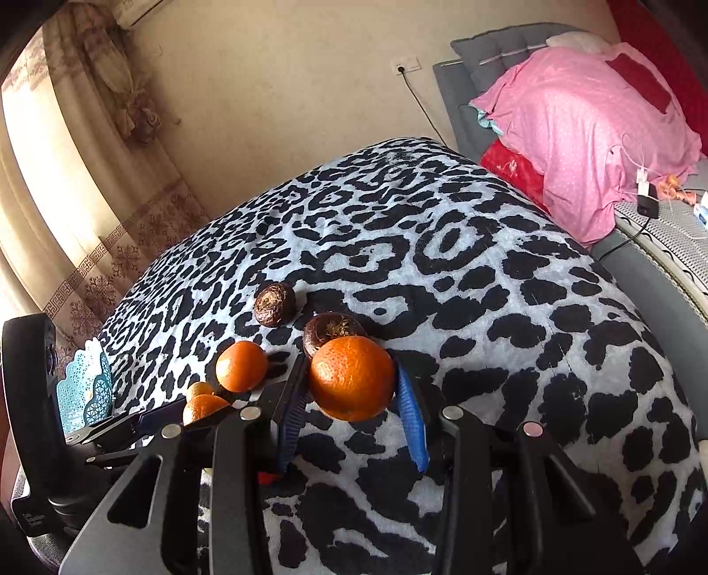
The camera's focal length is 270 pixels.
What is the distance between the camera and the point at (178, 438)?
6.0 cm
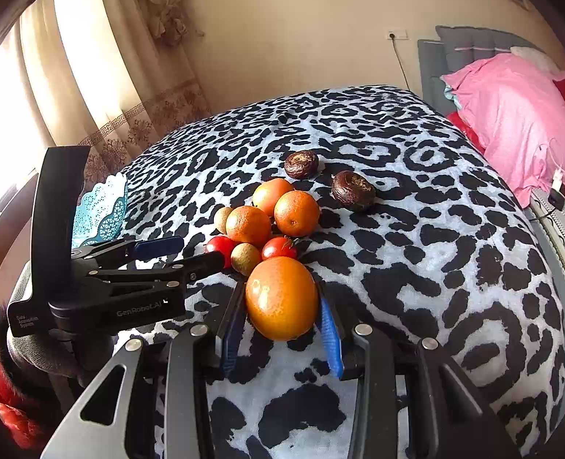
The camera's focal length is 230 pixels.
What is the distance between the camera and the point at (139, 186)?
39.8 cm
